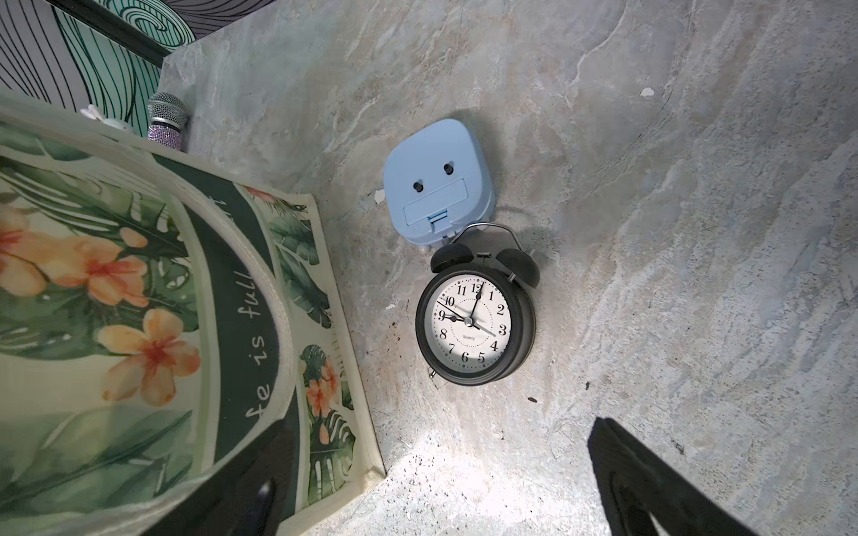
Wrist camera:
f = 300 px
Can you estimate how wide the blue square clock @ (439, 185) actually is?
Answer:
9.1 cm, roughly.
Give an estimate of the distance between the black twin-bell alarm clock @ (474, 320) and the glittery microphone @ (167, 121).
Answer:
Estimated: 59.7 cm.
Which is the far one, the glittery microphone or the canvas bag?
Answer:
The glittery microphone is deeper.
